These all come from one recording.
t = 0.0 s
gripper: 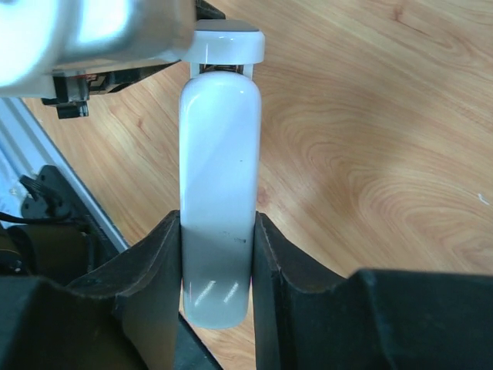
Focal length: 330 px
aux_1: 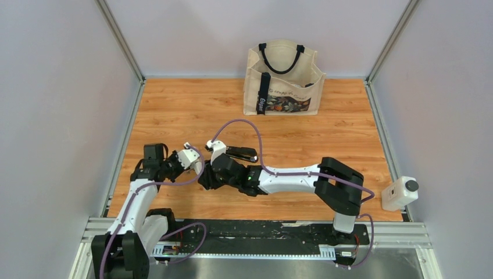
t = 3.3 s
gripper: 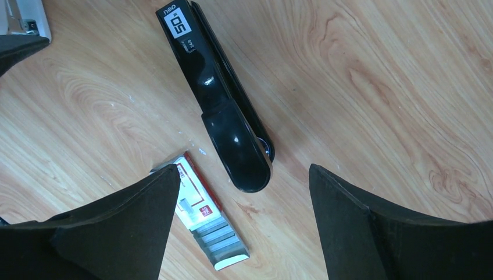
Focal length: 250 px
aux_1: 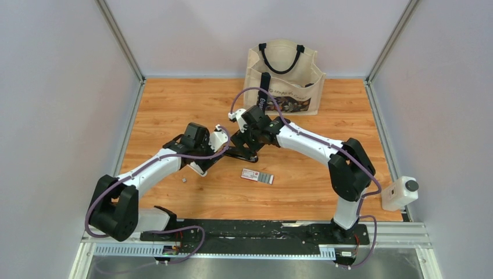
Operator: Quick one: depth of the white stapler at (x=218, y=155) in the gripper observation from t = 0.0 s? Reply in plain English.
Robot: I'd say 11.3 centimetres.
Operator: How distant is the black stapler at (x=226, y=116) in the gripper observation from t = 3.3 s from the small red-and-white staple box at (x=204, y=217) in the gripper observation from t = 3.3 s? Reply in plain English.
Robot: Close to 12.0 centimetres.
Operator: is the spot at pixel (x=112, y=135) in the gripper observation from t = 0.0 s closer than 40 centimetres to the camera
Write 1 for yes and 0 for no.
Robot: 1
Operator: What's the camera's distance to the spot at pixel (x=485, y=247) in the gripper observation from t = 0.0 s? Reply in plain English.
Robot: The camera is 18.6 centimetres from the spot at pixel (x=485, y=247) in the gripper observation from t = 0.0 s.
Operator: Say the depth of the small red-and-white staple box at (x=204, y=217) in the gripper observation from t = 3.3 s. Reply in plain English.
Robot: About 23.9 centimetres from the camera.
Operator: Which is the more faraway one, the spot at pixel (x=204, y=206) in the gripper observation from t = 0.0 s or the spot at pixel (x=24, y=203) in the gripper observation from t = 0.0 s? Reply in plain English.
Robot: My answer is the spot at pixel (x=24, y=203) in the gripper observation from t = 0.0 s.
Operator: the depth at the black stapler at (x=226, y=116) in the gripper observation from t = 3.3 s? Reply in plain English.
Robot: The camera is 16.3 centimetres from the black stapler at (x=226, y=116) in the gripper observation from t = 3.3 s.
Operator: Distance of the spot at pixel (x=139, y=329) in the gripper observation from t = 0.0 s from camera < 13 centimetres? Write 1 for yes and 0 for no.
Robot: 1
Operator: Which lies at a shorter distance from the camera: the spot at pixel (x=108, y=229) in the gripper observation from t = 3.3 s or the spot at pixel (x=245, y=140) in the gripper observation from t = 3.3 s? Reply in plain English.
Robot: Looks like the spot at pixel (x=108, y=229) in the gripper observation from t = 3.3 s.
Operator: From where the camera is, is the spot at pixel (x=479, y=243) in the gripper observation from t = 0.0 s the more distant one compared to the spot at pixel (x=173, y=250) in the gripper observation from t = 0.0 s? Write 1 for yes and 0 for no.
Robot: 1
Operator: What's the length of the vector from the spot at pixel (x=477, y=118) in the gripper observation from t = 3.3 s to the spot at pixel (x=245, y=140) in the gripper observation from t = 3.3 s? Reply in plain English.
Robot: Roughly 21.1 centimetres in a straight line.
